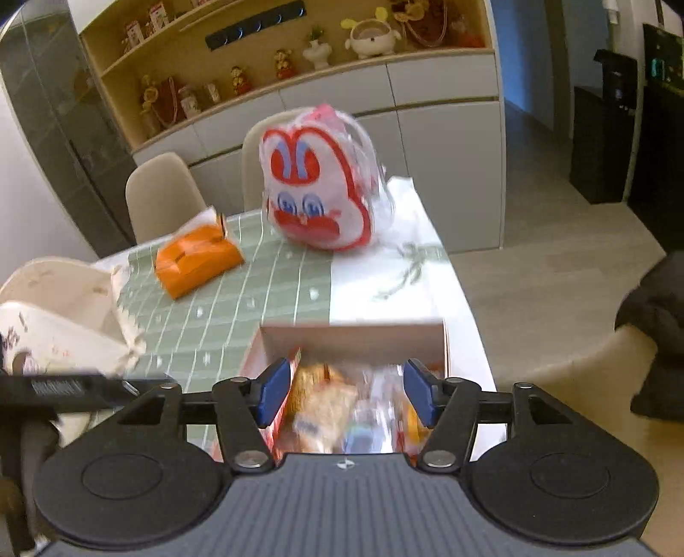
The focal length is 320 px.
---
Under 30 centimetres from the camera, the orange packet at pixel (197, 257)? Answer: no
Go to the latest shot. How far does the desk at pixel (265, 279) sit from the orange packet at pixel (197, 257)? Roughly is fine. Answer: 13 centimetres
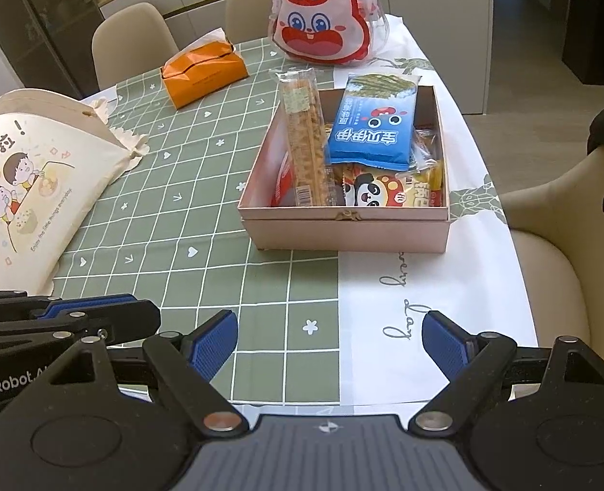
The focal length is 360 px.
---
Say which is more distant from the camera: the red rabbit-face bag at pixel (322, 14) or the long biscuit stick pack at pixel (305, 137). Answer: the red rabbit-face bag
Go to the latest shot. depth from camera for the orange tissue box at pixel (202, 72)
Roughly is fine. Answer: 59 centimetres
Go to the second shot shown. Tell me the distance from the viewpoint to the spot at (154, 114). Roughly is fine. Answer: 65 centimetres
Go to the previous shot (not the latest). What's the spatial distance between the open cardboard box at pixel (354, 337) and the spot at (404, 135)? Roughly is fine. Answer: 107 centimetres
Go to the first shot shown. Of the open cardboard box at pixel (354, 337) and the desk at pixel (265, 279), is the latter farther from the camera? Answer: yes
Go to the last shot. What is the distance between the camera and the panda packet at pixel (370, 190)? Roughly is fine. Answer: 35 centimetres
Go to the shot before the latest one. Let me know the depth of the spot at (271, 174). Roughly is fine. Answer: 44 centimetres
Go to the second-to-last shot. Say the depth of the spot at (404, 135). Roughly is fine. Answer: 113 centimetres
